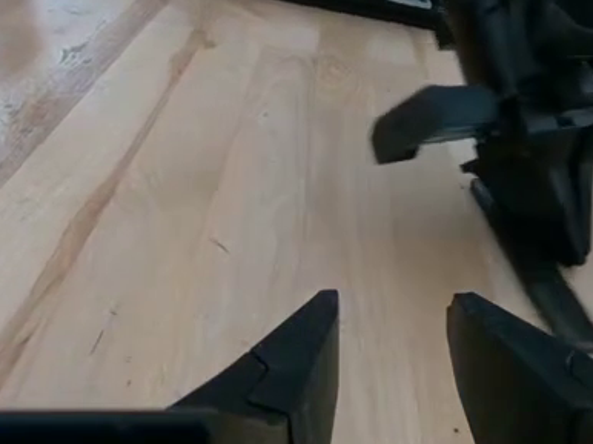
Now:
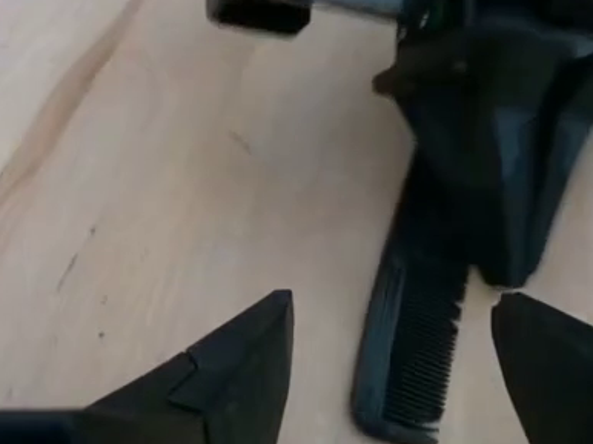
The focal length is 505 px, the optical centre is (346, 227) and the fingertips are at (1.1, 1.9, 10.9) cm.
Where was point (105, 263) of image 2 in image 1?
[126, 334]
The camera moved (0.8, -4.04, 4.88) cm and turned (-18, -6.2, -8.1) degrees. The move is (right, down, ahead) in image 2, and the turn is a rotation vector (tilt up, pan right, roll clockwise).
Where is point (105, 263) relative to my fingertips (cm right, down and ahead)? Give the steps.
Same point in image 1: (126, 334)
Lens distortion: small
With the camera's turn undone = (126, 334) rotated by (18, 6.2, 8.1) degrees = (189, 146)
Parallax in y = 146 - 263 = -117 px
Pixels from centre = 146 - 227 = -81 px
Depth = (focal length * move down - pixels from centre * move ahead) / parallax = (505 * (-4.04) - (-81) * 4.88) / (-117) = (-2040.2 - (-395.28)) / (-117) = -1644.92 / (-117) = 14.1 cm
Right of the camera = (x - centre x) * depth / focal length = (105 - 346) * 14.1 / 505 = -6.7 cm
Down from the camera = (y - centre y) * depth / focal length = (263 - 227) * 14.1 / 505 = 1.0 cm
Offset = (right, down, depth) - fingertips = (-6.7, 1.0, 14.1) - (1.1, 1.9, 10.9) = (-7.8, -0.9, 3.2) cm
Between the fingers? no
